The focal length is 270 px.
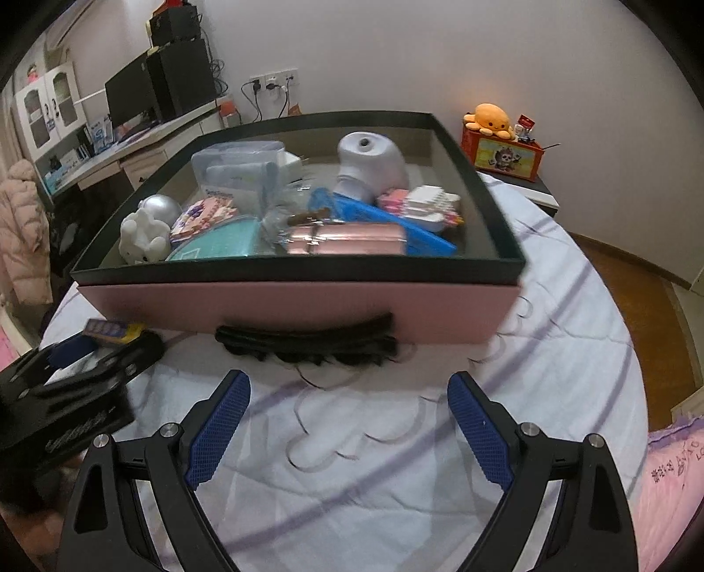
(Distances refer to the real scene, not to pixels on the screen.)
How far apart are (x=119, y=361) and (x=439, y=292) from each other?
16.0cm

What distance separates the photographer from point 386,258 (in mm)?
97

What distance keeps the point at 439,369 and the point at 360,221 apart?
103mm

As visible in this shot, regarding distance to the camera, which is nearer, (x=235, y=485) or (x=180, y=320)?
(x=235, y=485)

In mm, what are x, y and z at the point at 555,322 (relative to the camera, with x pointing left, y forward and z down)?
(-132, 134, 13)

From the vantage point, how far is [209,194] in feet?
0.684

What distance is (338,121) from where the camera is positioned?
247 mm

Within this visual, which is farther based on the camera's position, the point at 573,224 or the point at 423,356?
the point at 573,224

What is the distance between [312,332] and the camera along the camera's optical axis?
13.1 cm

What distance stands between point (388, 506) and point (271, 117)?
144.8 centimetres

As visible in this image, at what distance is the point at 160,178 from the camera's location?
0.208 metres

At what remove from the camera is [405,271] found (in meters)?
0.101

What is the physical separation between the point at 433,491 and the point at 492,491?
0.029 meters

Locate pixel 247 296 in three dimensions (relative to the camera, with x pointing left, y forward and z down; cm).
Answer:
(4.5, 11.8, -0.2)

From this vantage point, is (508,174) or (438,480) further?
(508,174)

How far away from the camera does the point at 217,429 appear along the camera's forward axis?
0.256 feet

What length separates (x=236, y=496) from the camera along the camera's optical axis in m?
0.094

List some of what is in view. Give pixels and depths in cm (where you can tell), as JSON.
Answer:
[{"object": "teal case", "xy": [220, 247], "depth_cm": 14.0}, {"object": "white rabbit toy", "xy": [143, 238], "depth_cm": 16.0}, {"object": "red tin", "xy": [506, 156], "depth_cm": 82.4}, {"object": "lighter", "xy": [112, 331]}, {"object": "clear plastic container", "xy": [240, 170]}, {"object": "pink case", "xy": [348, 240], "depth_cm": 11.9}]
